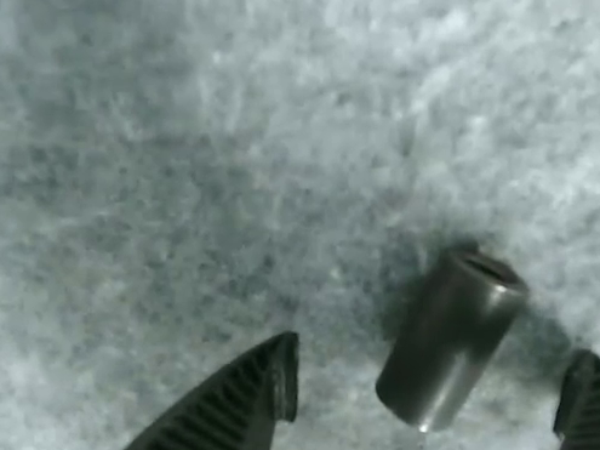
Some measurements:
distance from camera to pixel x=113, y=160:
12.4 centimeters
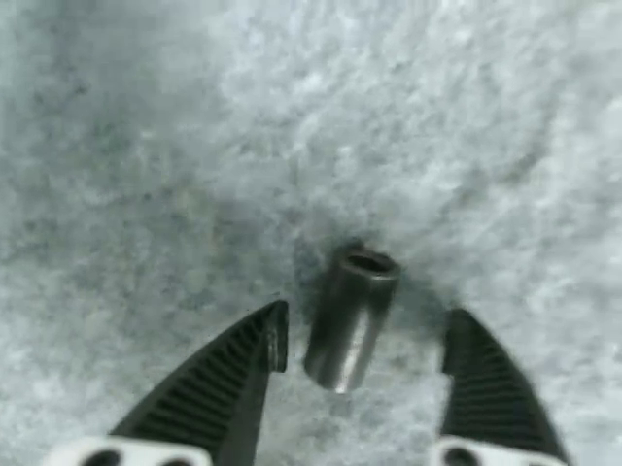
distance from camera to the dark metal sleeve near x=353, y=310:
10.9 centimeters
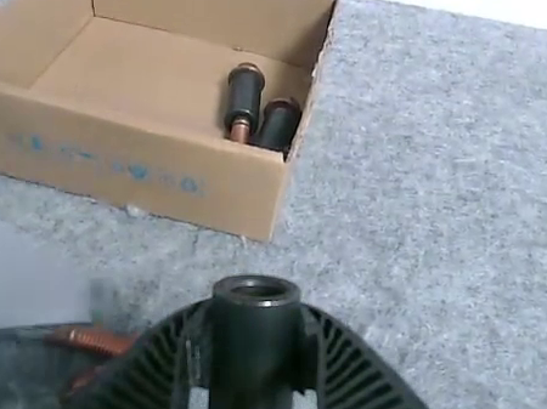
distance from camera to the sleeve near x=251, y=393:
10.6 centimeters
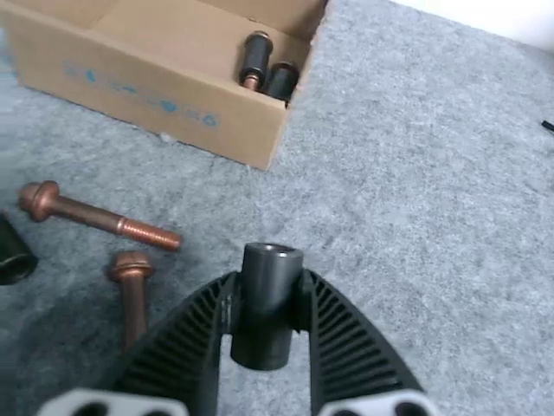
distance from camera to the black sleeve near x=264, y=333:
11.9 centimeters
